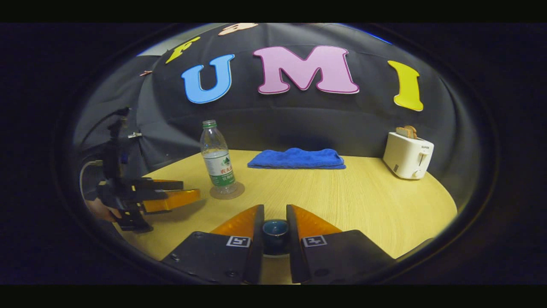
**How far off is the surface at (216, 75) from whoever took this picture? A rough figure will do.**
~468mm

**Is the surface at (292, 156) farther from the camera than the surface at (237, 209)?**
yes

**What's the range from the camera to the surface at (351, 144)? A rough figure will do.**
~506mm

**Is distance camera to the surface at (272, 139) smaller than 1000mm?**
yes

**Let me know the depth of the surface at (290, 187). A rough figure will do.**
~362mm

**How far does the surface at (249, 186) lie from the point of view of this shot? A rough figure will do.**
~375mm

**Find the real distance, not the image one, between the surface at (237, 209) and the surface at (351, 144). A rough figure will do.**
~503mm

